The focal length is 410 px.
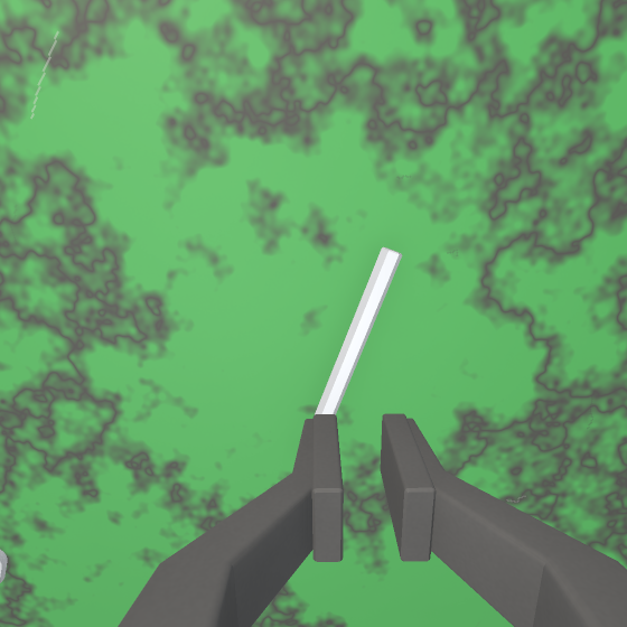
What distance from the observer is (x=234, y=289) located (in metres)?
0.14

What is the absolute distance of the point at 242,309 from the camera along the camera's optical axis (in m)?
0.14

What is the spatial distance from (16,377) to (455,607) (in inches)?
7.95

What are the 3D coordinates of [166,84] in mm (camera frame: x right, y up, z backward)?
(-45, 70, -126)

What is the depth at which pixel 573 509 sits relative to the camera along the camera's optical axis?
16.5 cm

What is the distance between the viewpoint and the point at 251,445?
158 millimetres

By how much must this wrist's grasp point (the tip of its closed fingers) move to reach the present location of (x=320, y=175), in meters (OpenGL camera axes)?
(-0.009, 0.077, -0.029)

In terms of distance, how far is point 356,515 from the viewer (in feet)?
0.55

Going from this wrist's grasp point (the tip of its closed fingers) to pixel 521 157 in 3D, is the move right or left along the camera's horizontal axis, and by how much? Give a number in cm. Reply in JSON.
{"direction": "right", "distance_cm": 5.5}

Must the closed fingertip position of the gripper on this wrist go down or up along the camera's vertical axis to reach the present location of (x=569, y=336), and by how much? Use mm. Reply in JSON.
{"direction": "up", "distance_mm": 25}

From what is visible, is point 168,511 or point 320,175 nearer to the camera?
point 320,175

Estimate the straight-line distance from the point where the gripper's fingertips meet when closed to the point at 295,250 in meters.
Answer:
0.07

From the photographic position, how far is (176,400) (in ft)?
0.50

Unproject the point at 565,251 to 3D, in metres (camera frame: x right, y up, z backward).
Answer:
(0.085, 0.021, -0.138)

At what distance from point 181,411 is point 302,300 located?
0.206 feet

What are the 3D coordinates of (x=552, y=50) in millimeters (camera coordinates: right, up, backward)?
(72, 79, -123)

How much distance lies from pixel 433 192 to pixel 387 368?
0.06m

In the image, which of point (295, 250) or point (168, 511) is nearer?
point (295, 250)

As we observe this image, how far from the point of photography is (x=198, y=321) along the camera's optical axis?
0.478 feet

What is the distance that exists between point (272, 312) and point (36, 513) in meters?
0.13

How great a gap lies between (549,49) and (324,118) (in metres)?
0.07

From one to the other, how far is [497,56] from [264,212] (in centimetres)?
8.5

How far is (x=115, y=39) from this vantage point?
123mm

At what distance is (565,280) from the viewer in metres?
0.14
